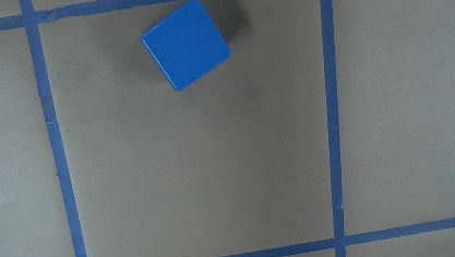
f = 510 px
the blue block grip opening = 0.048 metres
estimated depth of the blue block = 0.368 metres
